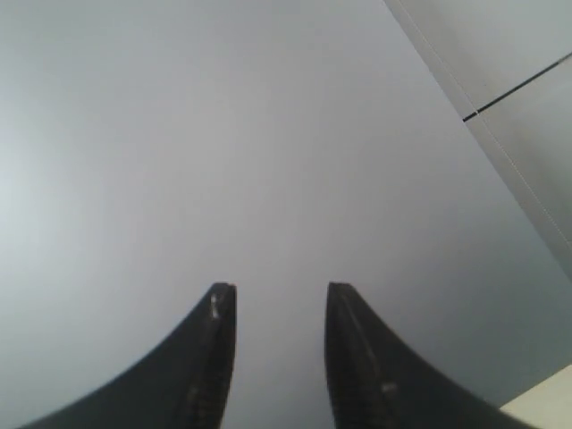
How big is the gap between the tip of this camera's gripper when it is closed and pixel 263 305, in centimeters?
81.3

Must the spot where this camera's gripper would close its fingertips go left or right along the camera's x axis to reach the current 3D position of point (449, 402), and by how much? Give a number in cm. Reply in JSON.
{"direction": "right", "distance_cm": 2.5}

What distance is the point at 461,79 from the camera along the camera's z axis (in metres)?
1.019

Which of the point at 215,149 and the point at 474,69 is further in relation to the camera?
the point at 474,69

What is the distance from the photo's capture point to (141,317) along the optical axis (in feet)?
2.928

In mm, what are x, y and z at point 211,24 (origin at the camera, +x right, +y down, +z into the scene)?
(-160, -374, 966)

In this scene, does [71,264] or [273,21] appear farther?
[273,21]

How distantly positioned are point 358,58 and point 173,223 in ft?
1.761

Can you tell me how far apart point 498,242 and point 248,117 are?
0.594m

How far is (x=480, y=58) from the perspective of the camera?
0.999m

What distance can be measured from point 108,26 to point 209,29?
21.4 centimetres

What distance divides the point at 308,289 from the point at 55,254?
1.693 feet

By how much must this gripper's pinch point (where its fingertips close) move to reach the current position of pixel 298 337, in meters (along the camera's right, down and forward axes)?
(0.030, 0.258, 0.784)

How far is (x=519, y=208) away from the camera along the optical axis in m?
0.952

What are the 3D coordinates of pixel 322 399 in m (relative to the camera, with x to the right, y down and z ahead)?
(0.075, 0.408, 0.892)

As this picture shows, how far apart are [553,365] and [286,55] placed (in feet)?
2.806

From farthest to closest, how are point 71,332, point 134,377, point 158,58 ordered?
point 158,58
point 71,332
point 134,377

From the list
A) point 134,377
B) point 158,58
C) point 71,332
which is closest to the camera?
point 134,377

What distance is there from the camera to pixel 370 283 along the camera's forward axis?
919 millimetres

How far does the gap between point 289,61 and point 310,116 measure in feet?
0.433

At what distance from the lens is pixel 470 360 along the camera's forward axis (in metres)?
0.904

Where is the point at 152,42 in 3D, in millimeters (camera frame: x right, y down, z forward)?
(-285, -330, 954)

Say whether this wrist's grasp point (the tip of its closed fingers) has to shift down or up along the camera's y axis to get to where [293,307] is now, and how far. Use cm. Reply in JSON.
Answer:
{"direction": "down", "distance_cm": 19.9}

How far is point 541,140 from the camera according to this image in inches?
38.45

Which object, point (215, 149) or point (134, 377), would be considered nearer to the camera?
point (134, 377)

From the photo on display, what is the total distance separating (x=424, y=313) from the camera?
3.000 feet

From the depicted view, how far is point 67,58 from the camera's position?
93.5 cm
